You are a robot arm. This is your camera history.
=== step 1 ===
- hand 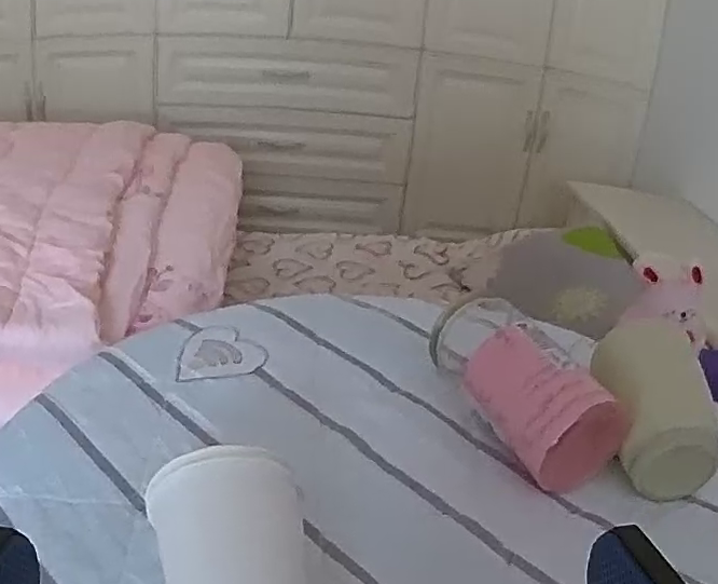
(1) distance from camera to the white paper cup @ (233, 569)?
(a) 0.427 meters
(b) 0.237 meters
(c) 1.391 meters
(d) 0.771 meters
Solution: (b) 0.237 meters
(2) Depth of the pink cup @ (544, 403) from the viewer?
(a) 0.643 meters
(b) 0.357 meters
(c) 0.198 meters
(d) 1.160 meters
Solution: (b) 0.357 meters
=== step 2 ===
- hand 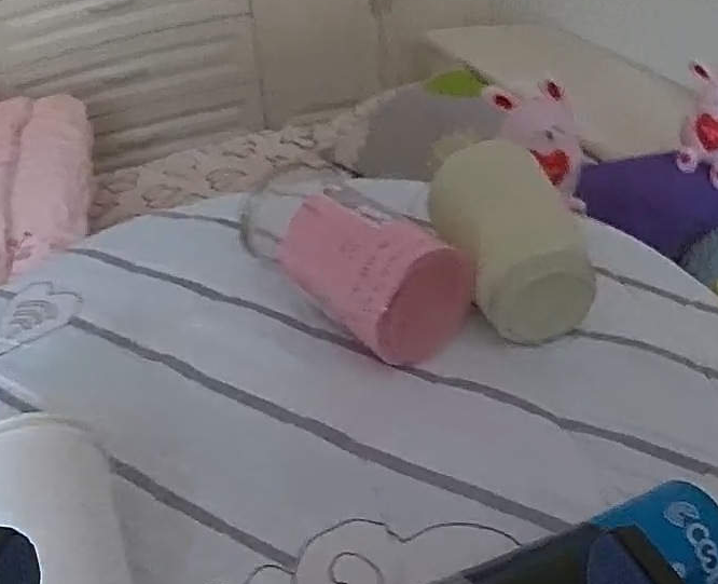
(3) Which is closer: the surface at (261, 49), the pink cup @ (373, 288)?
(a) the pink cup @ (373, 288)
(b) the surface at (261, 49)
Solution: (a) the pink cup @ (373, 288)
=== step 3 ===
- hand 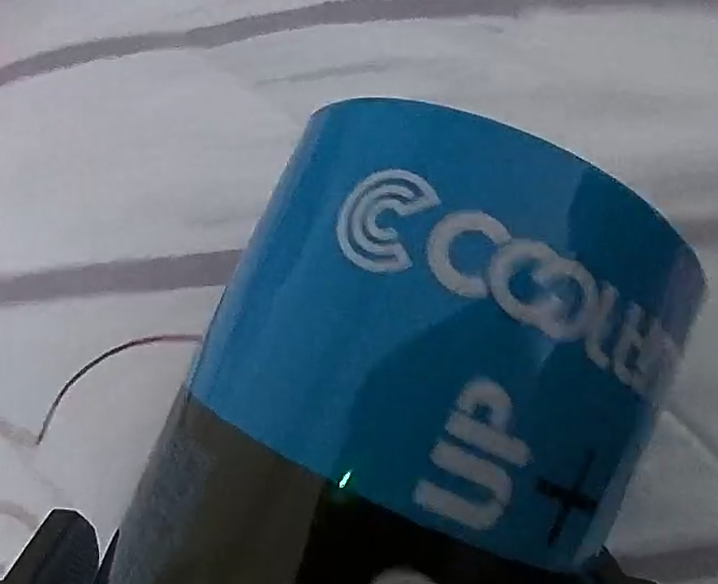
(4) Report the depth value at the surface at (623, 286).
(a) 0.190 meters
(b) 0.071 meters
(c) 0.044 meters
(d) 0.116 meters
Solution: (b) 0.071 meters
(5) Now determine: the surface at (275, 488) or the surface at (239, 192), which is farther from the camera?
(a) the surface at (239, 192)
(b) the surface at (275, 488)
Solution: (a) the surface at (239, 192)
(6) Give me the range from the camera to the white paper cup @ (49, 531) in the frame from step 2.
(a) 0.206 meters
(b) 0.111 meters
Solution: (a) 0.206 meters
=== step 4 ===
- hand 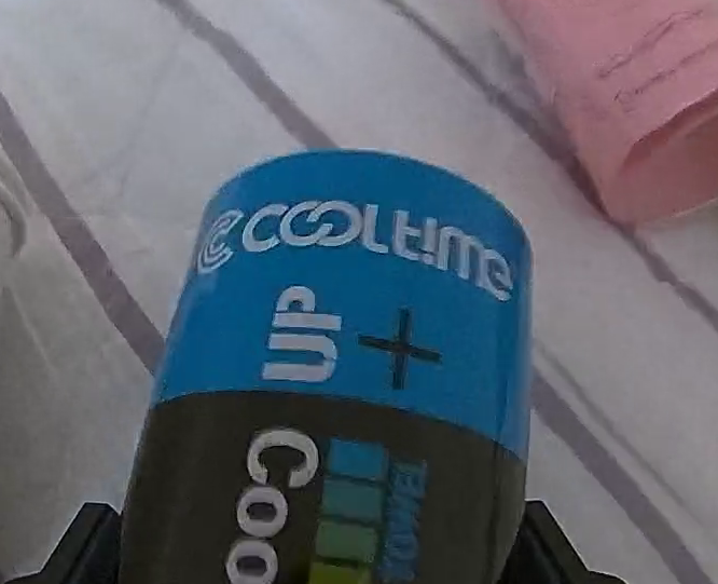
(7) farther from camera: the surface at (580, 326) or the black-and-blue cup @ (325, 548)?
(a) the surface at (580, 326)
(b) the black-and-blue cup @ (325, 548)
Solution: (a) the surface at (580, 326)
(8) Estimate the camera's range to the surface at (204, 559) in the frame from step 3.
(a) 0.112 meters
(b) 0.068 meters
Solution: (b) 0.068 meters
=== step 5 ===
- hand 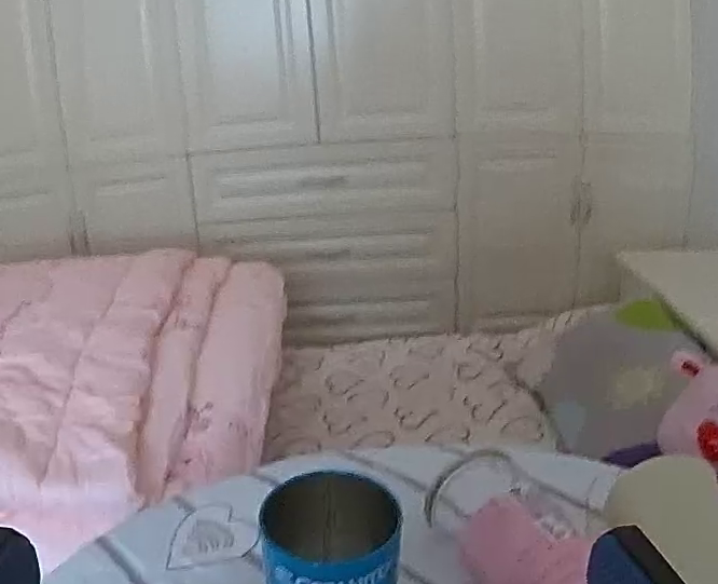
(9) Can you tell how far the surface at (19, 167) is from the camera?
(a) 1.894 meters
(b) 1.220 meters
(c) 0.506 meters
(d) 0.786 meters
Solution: (a) 1.894 meters
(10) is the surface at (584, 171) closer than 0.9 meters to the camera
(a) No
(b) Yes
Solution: (a) No
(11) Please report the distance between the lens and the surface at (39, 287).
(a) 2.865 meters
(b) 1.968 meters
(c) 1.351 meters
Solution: (c) 1.351 meters
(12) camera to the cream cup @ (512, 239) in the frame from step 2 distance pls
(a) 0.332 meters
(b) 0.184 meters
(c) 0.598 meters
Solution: (a) 0.332 meters
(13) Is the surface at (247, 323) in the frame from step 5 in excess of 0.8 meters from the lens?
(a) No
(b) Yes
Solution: (b) Yes
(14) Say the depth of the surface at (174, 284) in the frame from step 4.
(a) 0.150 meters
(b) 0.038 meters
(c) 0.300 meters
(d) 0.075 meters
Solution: (a) 0.150 meters
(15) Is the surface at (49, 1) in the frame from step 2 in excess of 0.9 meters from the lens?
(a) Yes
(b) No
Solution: (a) Yes
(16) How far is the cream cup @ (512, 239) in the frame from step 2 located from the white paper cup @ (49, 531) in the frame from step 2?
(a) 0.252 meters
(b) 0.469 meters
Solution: (a) 0.252 meters
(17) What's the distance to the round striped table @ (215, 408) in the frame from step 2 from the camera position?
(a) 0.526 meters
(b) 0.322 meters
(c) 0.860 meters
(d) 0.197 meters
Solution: (b) 0.322 meters
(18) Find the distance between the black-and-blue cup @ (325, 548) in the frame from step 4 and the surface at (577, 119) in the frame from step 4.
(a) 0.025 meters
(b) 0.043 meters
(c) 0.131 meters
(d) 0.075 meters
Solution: (c) 0.131 meters
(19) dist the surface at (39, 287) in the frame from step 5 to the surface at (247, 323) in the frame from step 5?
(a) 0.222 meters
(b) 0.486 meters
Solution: (b) 0.486 meters
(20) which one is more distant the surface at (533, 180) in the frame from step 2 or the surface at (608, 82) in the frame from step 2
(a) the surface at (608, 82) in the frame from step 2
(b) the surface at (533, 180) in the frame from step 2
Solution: (a) the surface at (608, 82) in the frame from step 2
